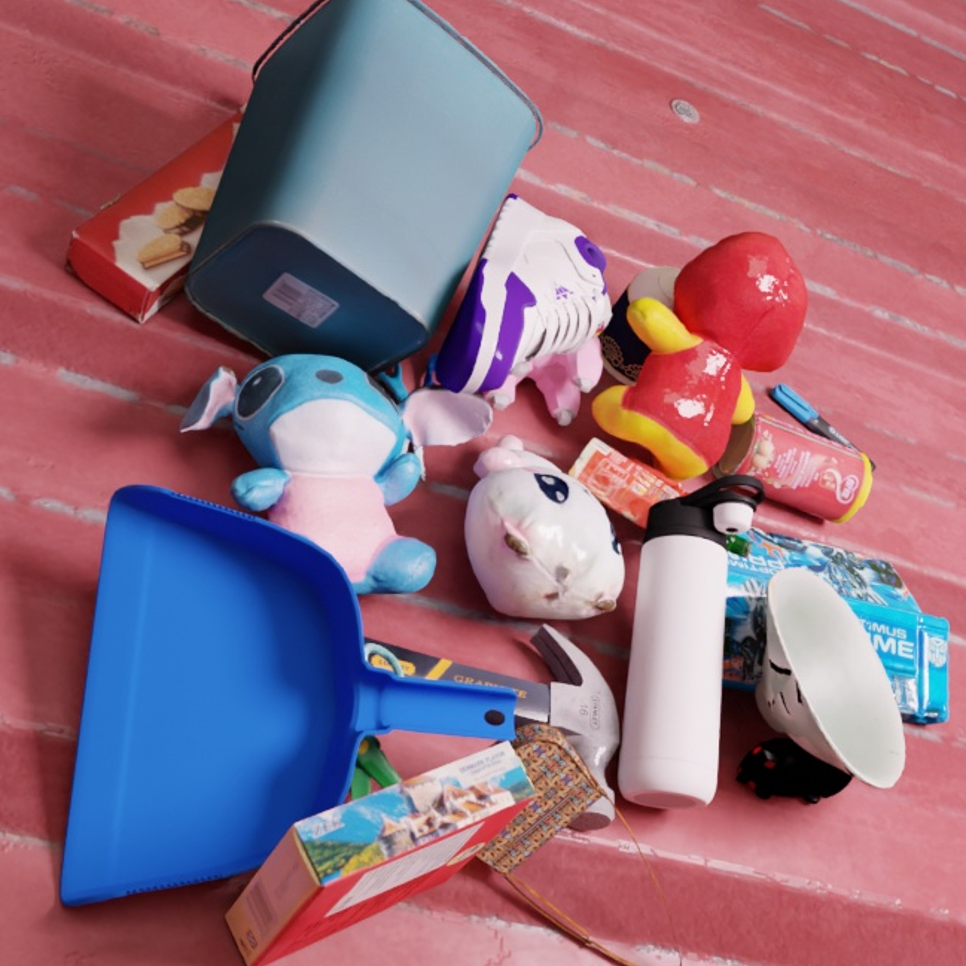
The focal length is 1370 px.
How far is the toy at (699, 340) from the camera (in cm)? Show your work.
Opposite edges: (763, 233), (634, 444)
Actual span parallel to the image plane ~ 20.3 cm
Span in pixels = sqrt((763 - 634)**2 + (444 - 233)**2) = 247 px
Distance = focal length * actual span / span in pixels = 1370 * 20.3 / 247 = 112.6 cm
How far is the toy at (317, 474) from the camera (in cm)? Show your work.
Opposite edges: (181, 429), (491, 413)
Actual span parallel to the image plane ~ 21.8 cm
Span in pixels = sqrt((491 - 181)**2 + (429 - 413)**2) = 310 px
Distance = focal length * actual span / span in pixels = 1370 * 21.8 / 310 = 96.3 cm
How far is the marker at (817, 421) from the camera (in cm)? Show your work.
Opposite edges: (776, 384), (853, 450)
Actual span parallel to the image plane ~ 9.5 cm
Span in pixels = sqrt((853 - 776)**2 + (450 - 384)**2) = 101 px
Distance = focal length * actual span / span in pixels = 1370 * 9.5 / 101 = 128.9 cm
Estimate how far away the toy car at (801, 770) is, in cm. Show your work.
Opposite edges: (750, 749), (832, 796)
Actual span parallel to the image plane ~ 7.1 cm
Span in pixels = sqrt((832 - 750)**2 + (796 - 749)**2) = 95 px
Distance = focal length * actual span / span in pixels = 1370 * 7.1 / 95 = 102.4 cm
